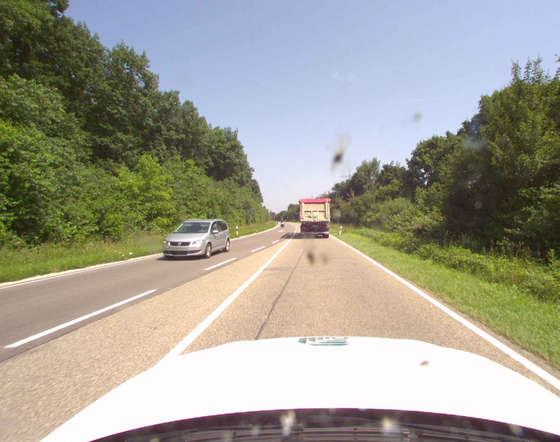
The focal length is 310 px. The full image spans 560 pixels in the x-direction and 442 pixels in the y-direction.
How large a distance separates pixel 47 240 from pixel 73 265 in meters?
4.73

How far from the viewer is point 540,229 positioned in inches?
349

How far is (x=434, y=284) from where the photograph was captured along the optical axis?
672 centimetres

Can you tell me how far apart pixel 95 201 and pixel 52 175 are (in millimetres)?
8227

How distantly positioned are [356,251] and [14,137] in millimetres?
15082

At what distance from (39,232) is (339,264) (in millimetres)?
13280

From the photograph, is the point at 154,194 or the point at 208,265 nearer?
the point at 208,265

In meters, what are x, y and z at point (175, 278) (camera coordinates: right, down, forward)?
(-2.79, 1.55, 9.05)

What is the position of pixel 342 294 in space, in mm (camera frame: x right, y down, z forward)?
(1350, 1530, 6476)

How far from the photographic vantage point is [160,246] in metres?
19.8

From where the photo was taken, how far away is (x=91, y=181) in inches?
848

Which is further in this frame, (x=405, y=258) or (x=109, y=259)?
(x=109, y=259)

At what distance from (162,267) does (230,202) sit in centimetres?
3403

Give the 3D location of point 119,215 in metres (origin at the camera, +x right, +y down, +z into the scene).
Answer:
(-9.68, -0.36, 20.73)

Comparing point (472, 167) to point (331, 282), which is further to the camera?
point (472, 167)

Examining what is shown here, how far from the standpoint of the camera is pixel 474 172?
13.8 m

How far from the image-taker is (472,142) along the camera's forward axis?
13.4 metres

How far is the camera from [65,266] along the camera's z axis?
1150cm

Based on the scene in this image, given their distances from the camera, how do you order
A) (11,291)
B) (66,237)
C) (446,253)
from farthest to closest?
1. (66,237)
2. (446,253)
3. (11,291)

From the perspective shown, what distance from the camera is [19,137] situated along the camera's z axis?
14.2m

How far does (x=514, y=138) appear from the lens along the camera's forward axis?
468 inches

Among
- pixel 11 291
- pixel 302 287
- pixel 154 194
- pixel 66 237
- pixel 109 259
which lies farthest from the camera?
pixel 154 194

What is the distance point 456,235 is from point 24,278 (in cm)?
1756
